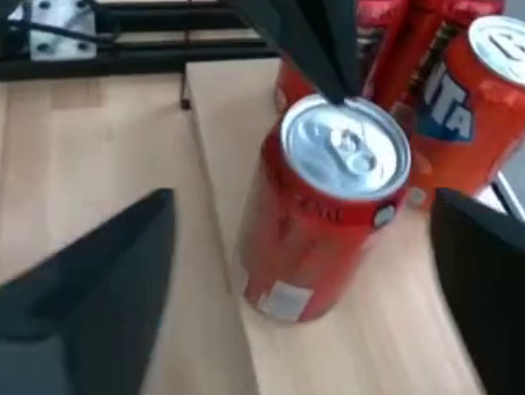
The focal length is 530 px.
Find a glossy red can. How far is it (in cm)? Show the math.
Location: (326, 214)
Edge pixels: (255, 197), (388, 222)
Size in pixels = sqrt((388 - 255)^2 + (222 - 197)^2) = 135 px
Physical size ≈ 5.6 cm
Depth = focal length * physical size / size in pixels = 530 * 5.6 / 135 = 22.0 cm
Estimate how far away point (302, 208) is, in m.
0.207
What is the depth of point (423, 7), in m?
0.318
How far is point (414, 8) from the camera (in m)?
0.323
